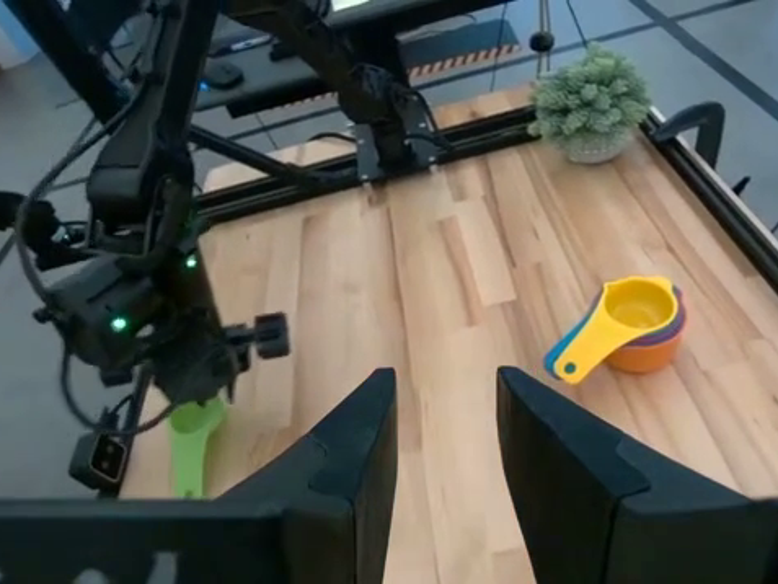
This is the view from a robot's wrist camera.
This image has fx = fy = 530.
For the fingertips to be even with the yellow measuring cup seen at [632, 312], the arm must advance 0.371 m.
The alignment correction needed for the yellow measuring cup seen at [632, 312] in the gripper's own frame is 0.209 m right and 0.136 m down.
